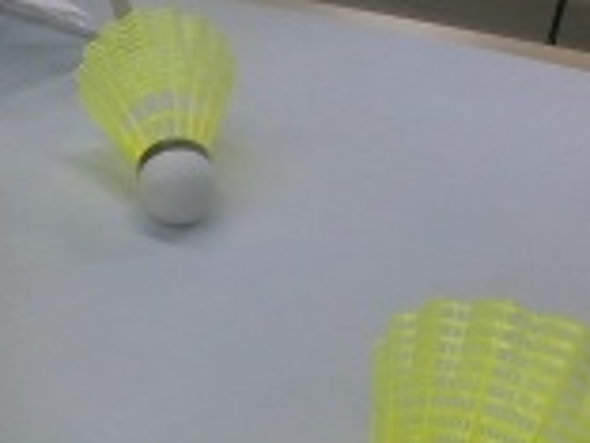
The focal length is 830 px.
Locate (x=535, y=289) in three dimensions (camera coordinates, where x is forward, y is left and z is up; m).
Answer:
(0.264, -0.074, -0.021)

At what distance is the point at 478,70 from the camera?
0.434 m

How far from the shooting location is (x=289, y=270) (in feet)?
0.871

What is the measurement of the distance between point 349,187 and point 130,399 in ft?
0.453

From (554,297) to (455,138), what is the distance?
11.5 cm

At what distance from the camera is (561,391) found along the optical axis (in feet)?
0.468

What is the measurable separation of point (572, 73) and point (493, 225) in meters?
0.173

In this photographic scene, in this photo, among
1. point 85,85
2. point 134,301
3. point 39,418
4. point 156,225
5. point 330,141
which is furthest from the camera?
point 330,141

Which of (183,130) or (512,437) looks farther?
(183,130)

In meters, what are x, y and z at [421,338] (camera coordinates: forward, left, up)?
(0.157, -0.023, -0.022)

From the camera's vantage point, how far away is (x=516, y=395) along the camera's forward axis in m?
0.145

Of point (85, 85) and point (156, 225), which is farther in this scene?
point (85, 85)

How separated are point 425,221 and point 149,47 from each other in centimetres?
12.0

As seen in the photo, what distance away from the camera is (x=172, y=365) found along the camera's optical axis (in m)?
0.222

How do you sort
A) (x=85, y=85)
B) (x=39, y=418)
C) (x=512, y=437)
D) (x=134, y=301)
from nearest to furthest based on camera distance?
1. (x=512, y=437)
2. (x=39, y=418)
3. (x=134, y=301)
4. (x=85, y=85)

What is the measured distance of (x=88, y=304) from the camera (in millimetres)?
243

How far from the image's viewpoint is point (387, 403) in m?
0.158

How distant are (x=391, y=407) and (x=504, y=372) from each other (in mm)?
22

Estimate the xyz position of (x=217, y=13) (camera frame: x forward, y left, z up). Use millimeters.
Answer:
(514, 50, 131)

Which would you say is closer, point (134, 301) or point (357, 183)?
point (134, 301)

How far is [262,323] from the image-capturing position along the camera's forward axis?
0.790 feet

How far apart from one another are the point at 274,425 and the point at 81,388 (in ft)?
0.169

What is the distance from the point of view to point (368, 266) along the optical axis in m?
0.269
